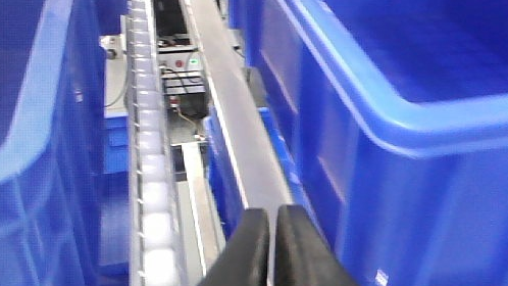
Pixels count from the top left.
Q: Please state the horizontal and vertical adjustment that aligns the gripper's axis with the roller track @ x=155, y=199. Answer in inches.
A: left by 4 in and down by 6 in
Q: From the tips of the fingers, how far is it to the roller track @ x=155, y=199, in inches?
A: about 13 in
